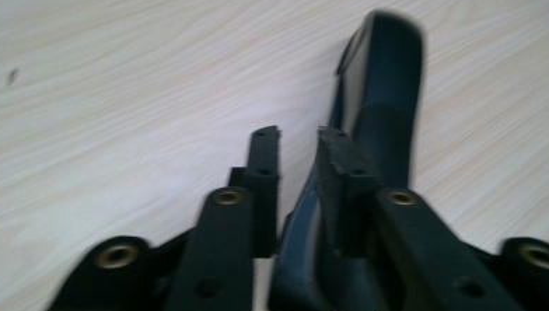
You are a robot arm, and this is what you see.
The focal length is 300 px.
Query: Report the depth value at the stapler near (x=390, y=90). Answer in a sentence.
Result: From the viewpoint of this photo, the stapler near (x=390, y=90) is 17.8 cm away.
Query: Report the depth value at point (x=25, y=28). Answer in a sentence.
Result: From the viewpoint of this photo, point (x=25, y=28) is 25.4 cm away.
Query: Report the depth value at point (x=411, y=38). Answer in a sentence.
Result: From the viewpoint of this photo, point (x=411, y=38) is 19.0 cm away.
Query: Report the depth value at point (x=213, y=17). Answer in a sentence.
Result: From the viewpoint of this photo, point (x=213, y=17) is 27.9 cm away.
Query: Report the depth value at point (x=537, y=177). Answer in a sentence.
Result: From the viewpoint of this photo, point (x=537, y=177) is 24.0 cm away.
